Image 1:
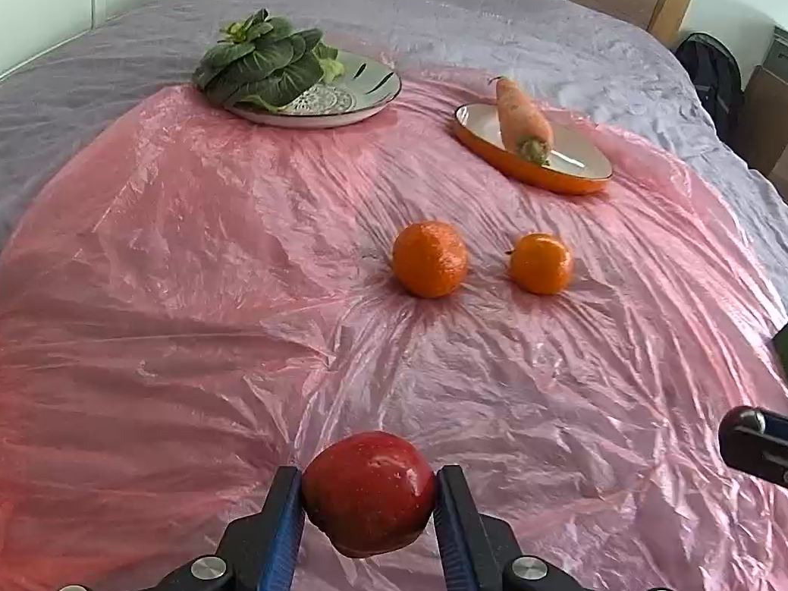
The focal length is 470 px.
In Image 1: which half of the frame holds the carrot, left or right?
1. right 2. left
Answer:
1
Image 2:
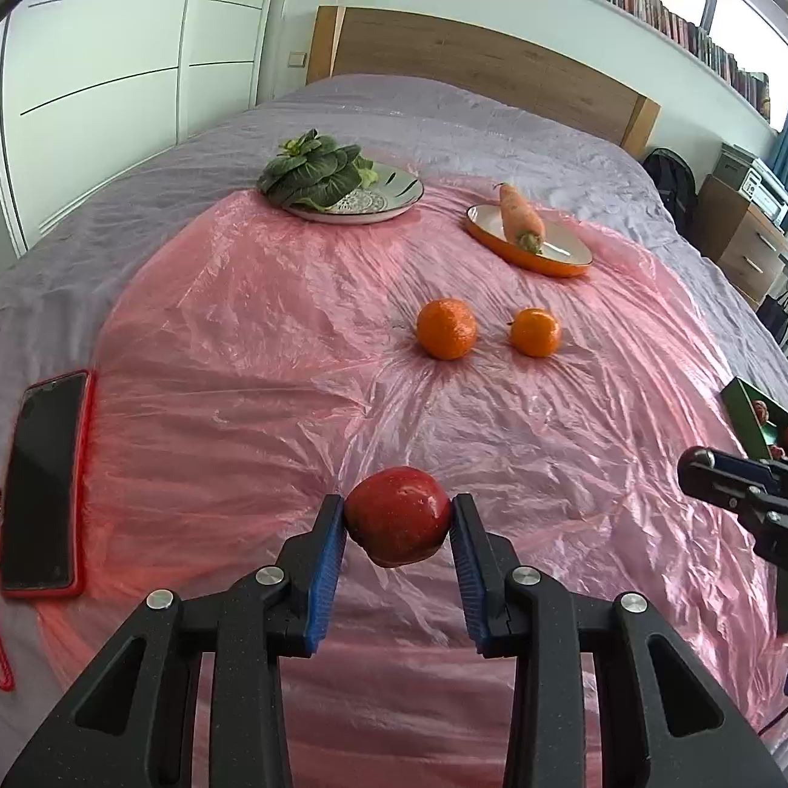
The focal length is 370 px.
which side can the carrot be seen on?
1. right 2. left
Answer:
1
